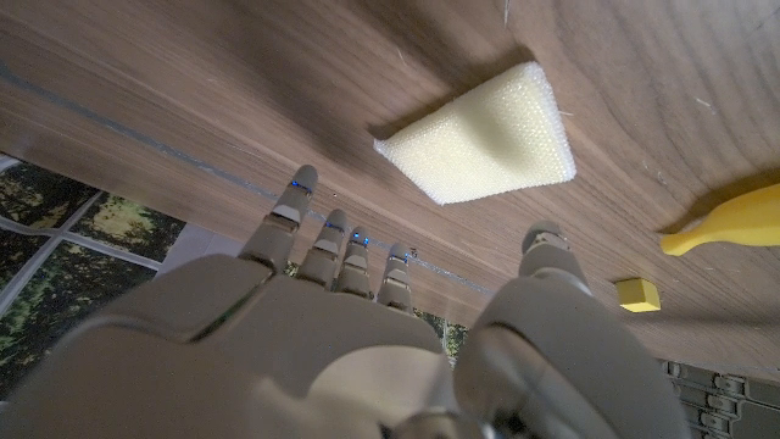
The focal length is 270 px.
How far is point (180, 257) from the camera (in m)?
0.463
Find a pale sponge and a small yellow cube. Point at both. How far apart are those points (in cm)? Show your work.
Pale sponge: pixel (483, 148), depth ≈ 15.8 cm
Small yellow cube: pixel (638, 292), depth ≈ 28.5 cm
Difference across the image ≈ 22.9 cm
Depth difference = 28.5 - 15.8 = 12.7 cm
Distance = √(difference across the image² + depth difference²) = √(22.9² + 12.7²) = 26.2 cm
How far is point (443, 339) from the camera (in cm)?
68.0
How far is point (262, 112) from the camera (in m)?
0.200
